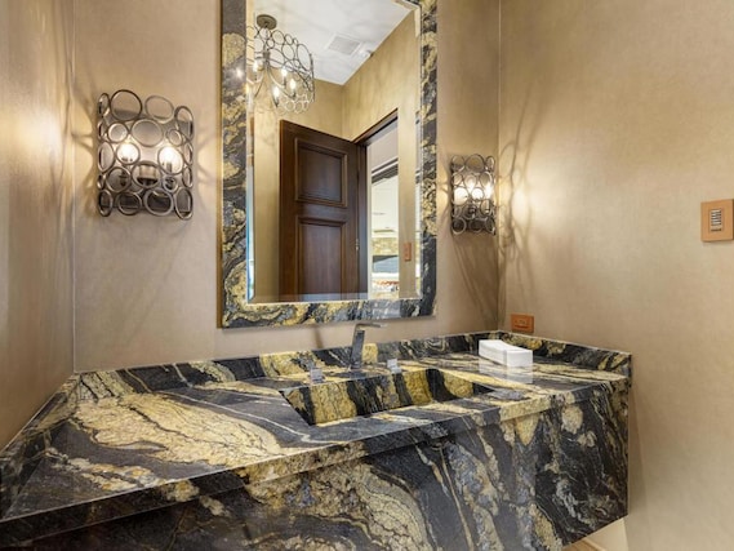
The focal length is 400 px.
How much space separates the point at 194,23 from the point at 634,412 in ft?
6.84

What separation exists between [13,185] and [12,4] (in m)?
0.32

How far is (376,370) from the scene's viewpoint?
5.03 feet

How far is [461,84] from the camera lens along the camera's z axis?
190 cm

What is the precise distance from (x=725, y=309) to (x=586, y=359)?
0.51 metres

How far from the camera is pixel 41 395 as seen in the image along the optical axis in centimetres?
90

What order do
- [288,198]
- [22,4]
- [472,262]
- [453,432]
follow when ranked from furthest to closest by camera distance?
[472,262] → [288,198] → [453,432] → [22,4]

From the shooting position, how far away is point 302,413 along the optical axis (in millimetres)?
1334

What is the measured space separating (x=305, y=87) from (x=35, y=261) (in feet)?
3.56

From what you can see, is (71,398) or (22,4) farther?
(71,398)

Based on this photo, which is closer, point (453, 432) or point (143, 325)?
point (453, 432)

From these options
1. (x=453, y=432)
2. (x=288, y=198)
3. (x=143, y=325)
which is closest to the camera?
(x=453, y=432)

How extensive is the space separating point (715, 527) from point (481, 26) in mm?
2208

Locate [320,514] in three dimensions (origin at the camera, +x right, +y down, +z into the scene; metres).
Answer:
(-0.10, 0.52, 0.88)

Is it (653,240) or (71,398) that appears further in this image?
(653,240)

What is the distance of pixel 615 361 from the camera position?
4.95 feet

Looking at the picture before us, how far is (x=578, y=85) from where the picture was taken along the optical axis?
165 cm

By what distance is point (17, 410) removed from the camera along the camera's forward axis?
749 mm

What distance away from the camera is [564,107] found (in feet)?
5.61

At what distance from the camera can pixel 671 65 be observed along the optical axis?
1350 millimetres

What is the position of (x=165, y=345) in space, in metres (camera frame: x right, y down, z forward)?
(-0.66, 0.23, 1.31)

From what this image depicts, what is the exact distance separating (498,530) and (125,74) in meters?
1.75

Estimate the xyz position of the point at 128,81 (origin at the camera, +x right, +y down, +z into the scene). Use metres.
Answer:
(-0.75, -0.61, 1.25)
